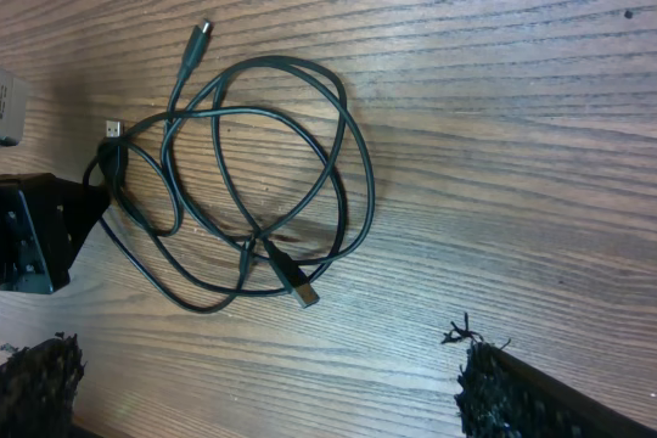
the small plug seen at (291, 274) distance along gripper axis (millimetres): 132
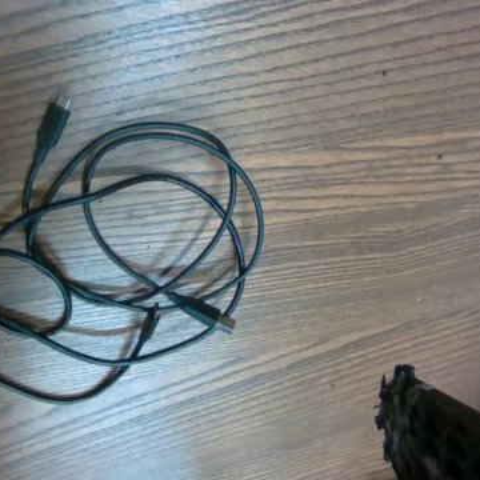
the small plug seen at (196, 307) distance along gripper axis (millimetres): 172
